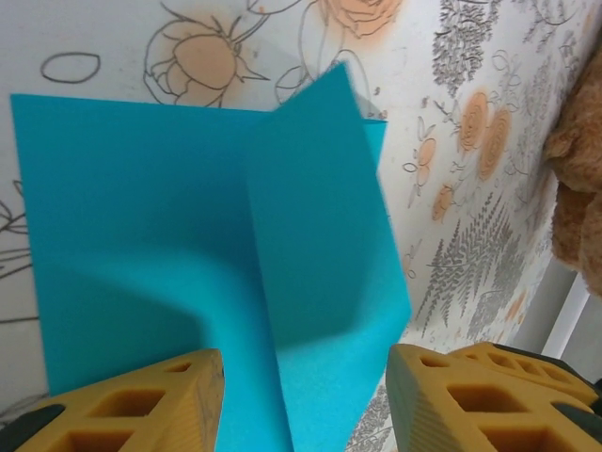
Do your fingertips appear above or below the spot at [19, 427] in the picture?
In the picture, the fingertips are above the spot at [19, 427].
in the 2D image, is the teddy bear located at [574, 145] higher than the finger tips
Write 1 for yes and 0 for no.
1.
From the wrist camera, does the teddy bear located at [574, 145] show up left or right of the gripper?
Looks like right.
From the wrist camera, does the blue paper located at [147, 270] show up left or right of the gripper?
Looks like left.
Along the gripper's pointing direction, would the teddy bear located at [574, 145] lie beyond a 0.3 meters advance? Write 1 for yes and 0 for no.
0
